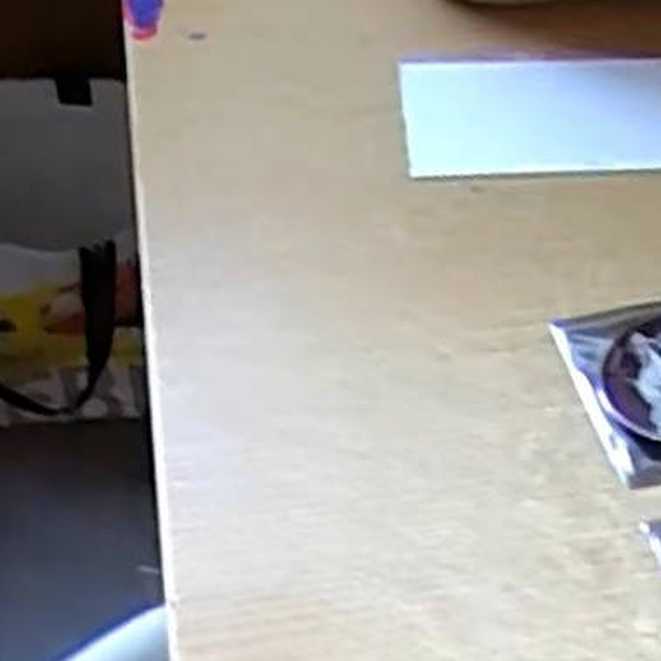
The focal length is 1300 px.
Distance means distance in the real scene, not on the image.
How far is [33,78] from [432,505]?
1.05 metres

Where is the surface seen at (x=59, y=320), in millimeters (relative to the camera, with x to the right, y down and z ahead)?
(-272, -10, 1296)

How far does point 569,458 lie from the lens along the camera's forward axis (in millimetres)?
411

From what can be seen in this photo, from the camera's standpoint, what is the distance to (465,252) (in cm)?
47.7

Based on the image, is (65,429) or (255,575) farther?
(65,429)

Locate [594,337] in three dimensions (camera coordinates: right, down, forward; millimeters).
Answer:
(89, 3, 443)

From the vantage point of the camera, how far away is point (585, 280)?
0.46 meters

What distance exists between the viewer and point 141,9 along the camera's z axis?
0.60 m

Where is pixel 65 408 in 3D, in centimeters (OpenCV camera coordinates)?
(-28.8, 8.5, 139.8)

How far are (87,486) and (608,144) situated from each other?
101.7cm

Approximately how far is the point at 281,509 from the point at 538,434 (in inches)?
3.38

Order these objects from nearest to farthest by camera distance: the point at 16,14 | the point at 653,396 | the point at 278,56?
1. the point at 653,396
2. the point at 278,56
3. the point at 16,14

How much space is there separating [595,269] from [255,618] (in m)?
0.18

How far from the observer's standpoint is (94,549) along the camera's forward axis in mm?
1442

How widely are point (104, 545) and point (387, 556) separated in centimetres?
109.2

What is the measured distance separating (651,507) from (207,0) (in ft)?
1.29

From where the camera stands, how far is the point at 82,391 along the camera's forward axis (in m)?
1.40

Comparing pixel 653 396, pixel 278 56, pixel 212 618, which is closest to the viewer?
pixel 212 618

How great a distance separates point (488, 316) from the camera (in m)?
0.46

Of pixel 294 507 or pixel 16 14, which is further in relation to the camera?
pixel 16 14

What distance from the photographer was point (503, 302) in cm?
46.0

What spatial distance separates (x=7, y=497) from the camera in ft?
4.92

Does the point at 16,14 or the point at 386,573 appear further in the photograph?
the point at 16,14
